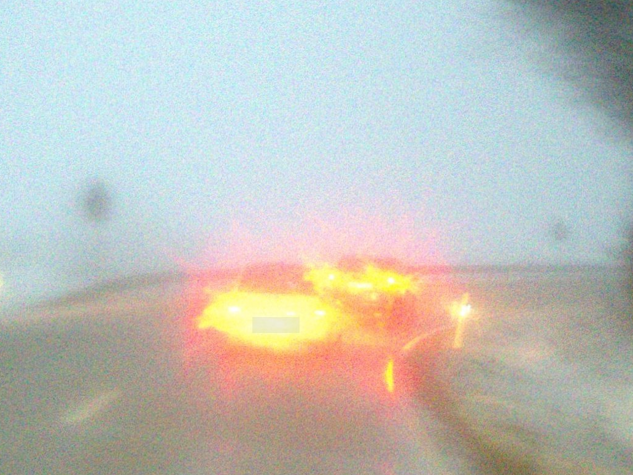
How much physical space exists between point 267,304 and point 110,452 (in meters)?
14.0

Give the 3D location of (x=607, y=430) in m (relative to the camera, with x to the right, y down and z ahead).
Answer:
(2.91, 1.92, 21.15)

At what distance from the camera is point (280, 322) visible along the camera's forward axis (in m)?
29.6

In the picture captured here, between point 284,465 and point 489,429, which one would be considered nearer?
point 284,465

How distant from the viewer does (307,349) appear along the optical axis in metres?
29.7

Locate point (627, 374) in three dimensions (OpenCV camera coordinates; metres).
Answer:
(4.22, 1.85, 28.73)

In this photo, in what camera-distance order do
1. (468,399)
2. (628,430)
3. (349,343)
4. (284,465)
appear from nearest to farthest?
(284,465) < (628,430) < (468,399) < (349,343)

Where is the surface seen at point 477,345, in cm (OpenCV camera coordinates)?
(277, 183, 3625)

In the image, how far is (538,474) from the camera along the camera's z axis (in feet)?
50.3

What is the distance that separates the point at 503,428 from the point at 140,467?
5.29m

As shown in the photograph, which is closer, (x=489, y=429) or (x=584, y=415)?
(x=489, y=429)

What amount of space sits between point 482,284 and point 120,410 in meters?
17.0

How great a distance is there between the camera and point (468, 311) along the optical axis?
1430 inches

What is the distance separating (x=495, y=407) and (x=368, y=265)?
2195cm

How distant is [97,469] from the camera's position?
14715 mm

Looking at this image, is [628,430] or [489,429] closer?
[489,429]

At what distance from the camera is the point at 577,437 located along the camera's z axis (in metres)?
19.3

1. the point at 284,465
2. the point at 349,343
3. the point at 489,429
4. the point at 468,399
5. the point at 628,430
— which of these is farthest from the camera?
the point at 349,343

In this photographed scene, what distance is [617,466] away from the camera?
1593cm

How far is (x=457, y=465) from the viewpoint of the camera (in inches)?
626

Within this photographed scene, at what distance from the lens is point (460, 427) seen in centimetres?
1943

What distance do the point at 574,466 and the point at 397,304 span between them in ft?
93.3

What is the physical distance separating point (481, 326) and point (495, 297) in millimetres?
543
